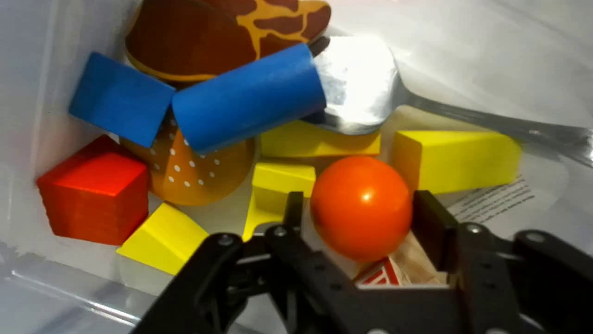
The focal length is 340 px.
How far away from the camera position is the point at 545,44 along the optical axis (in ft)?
0.570

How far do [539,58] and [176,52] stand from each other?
18.0cm

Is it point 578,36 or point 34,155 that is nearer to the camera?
point 34,155

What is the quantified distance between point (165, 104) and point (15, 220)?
0.080 meters

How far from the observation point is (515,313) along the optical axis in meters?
0.076

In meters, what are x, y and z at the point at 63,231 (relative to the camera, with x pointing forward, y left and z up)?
(0.155, 0.108, -0.029)

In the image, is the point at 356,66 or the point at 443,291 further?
the point at 356,66

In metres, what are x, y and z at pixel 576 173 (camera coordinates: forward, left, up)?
(0.191, -0.155, -0.003)

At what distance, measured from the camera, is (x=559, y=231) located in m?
0.211

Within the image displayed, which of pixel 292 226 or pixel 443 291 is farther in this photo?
pixel 292 226

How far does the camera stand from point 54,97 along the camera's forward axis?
0.443ft

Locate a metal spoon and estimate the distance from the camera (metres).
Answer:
(362,83), 0.155 metres

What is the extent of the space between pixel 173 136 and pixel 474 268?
0.132 metres

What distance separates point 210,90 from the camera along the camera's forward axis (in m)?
0.131

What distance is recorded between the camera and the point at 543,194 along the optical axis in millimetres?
187

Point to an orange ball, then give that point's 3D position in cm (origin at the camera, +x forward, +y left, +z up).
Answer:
[362,208], at (14.8, -2.7, -1.7)

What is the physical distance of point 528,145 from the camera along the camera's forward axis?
17.8 cm

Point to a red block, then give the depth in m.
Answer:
(94, 192), 0.144 m

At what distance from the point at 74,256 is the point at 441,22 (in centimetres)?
26.1

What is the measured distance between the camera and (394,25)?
0.561ft
